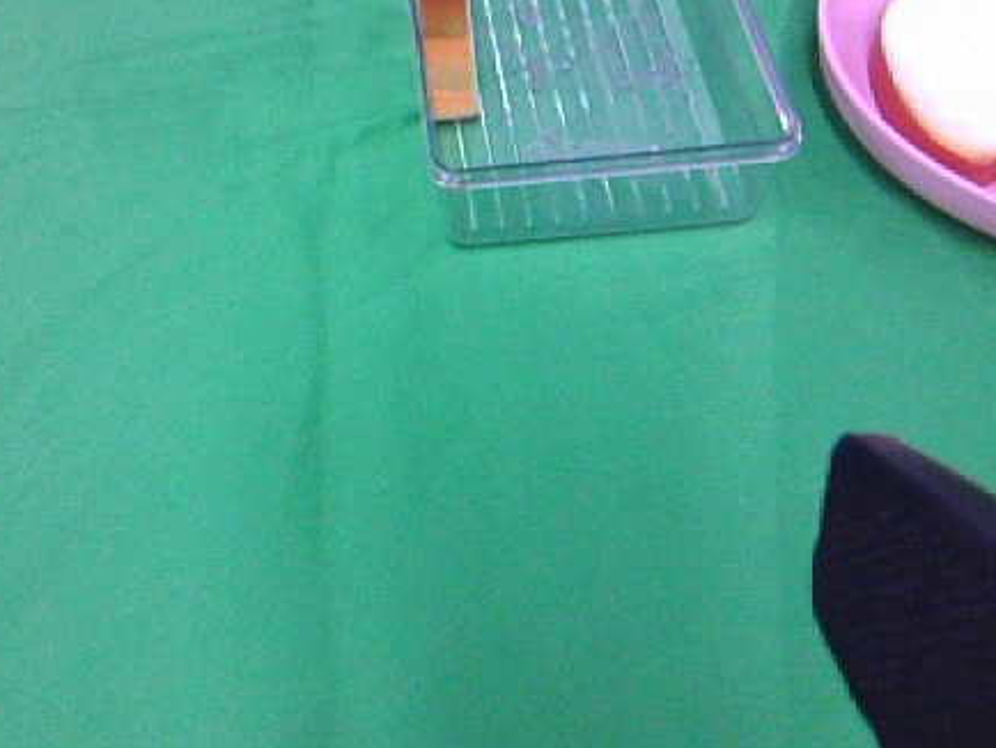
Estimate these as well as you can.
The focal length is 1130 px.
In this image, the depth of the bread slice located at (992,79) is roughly 44.4 centimetres.
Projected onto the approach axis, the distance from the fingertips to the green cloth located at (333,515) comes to 22.1 centimetres.
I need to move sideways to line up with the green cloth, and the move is 0.8 centimetres left.
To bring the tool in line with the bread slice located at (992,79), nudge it right.
